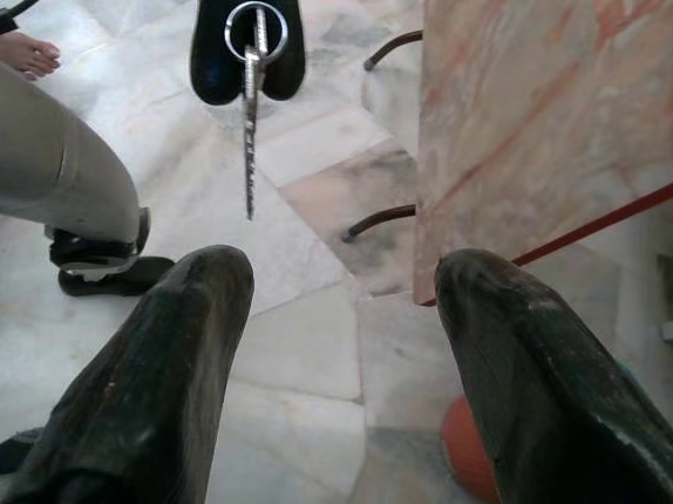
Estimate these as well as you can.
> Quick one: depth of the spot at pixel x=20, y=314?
778 mm
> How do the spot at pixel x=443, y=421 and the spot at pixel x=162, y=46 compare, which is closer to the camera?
the spot at pixel x=443, y=421
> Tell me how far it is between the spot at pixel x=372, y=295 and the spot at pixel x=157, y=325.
900 mm
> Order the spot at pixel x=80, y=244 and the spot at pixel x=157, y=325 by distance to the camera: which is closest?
the spot at pixel x=157, y=325
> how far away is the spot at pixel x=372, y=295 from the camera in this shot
956 mm
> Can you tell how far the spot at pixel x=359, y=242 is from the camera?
991 mm
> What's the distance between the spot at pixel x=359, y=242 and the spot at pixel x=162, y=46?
625 mm
